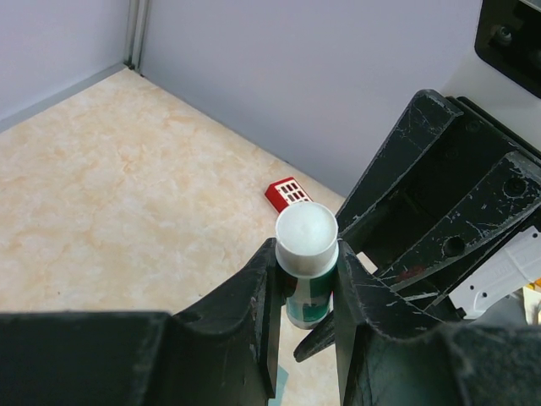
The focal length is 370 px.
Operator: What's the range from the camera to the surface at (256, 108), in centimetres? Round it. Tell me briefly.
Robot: Seen from the camera, the surface at (256, 108) lies at a depth of 84 centimetres.
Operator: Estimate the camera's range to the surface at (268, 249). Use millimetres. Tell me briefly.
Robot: From where the picture was taken, the surface at (268, 249) is about 131 millimetres away.
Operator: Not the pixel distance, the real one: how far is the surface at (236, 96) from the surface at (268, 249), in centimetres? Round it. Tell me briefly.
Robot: The straight-line distance between the surface at (236, 96) and the surface at (268, 249) is 76 centimetres.
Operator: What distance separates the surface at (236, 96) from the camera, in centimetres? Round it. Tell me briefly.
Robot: Relative to the camera, the surface at (236, 96) sits at a depth of 84 centimetres.
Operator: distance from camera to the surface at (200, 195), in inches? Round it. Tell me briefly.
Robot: The estimated depth of the surface at (200, 195) from the camera is 27 inches.
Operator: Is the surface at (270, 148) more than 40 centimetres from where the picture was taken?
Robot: yes
